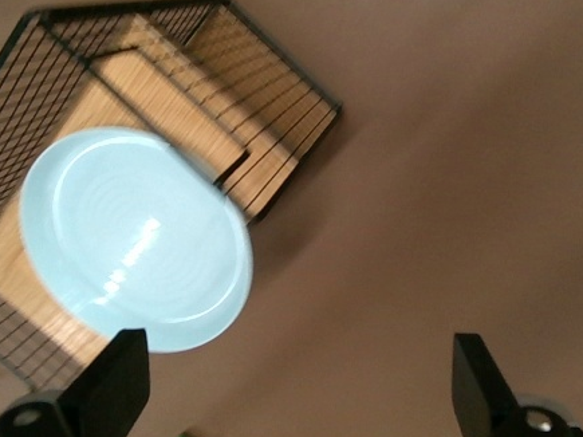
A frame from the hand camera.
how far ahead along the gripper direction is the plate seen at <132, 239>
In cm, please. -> 23.4
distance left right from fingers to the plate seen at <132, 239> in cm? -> 14.7 left
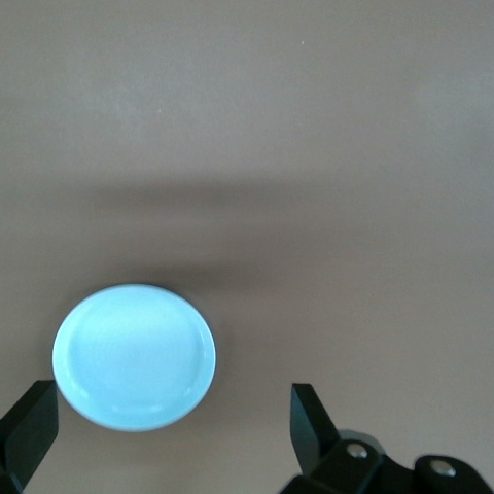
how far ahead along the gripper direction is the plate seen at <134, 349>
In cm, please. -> 29.9
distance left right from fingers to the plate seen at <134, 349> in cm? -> 6.9 left
